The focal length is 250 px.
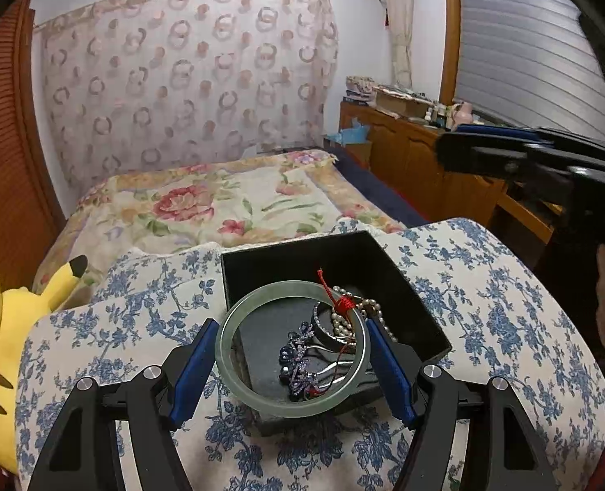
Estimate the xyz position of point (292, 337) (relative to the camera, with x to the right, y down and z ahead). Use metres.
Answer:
(-0.007, 0.070, 0.183)

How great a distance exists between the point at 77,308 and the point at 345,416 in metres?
0.290

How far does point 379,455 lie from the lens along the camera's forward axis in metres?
0.123

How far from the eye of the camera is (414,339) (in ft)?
0.551

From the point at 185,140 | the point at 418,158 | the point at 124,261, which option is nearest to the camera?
the point at 124,261

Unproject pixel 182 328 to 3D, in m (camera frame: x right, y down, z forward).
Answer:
(-0.105, 0.073, 0.195)

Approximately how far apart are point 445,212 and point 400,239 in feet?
4.168

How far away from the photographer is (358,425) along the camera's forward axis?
0.142 metres

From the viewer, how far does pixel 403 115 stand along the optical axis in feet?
4.736

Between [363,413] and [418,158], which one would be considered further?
[418,158]

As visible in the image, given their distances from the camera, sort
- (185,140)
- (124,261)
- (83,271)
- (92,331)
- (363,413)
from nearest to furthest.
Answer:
1. (363,413)
2. (92,331)
3. (83,271)
4. (124,261)
5. (185,140)

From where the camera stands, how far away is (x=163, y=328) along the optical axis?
19.2 centimetres

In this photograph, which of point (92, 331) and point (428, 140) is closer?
point (92, 331)

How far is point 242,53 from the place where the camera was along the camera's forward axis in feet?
4.642

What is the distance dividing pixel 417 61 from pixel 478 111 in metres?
0.664

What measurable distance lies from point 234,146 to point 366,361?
2.020 m

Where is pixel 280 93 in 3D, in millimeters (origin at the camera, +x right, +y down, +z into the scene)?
(-163, -1190, 1713)

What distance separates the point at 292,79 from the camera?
1668mm

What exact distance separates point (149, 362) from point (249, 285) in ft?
0.364

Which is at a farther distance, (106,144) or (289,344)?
(106,144)

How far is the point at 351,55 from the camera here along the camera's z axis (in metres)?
1.700

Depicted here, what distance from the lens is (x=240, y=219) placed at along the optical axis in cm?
83.9

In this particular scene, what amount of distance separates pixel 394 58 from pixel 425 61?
264 millimetres
